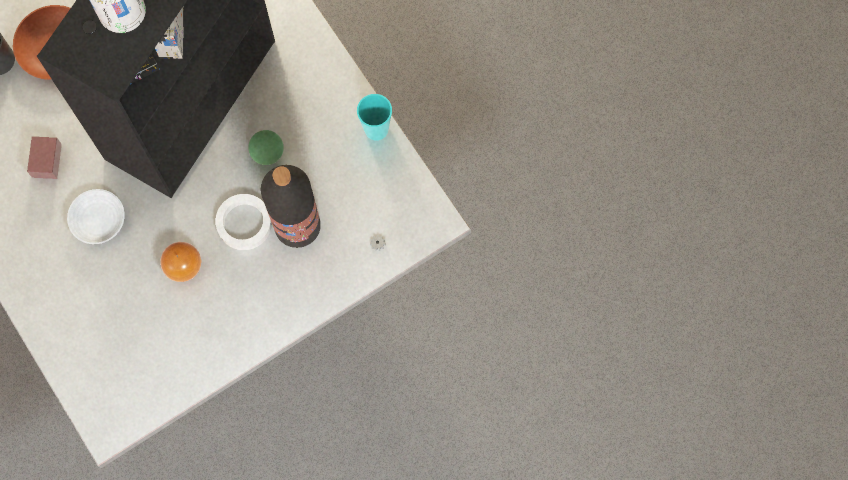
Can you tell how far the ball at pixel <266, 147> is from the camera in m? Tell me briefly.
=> About 2.91 meters.
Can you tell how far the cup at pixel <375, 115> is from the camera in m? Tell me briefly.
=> About 2.97 meters.
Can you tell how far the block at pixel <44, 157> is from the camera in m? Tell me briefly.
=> About 2.93 meters.
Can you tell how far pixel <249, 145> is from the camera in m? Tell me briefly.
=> About 2.93 meters.
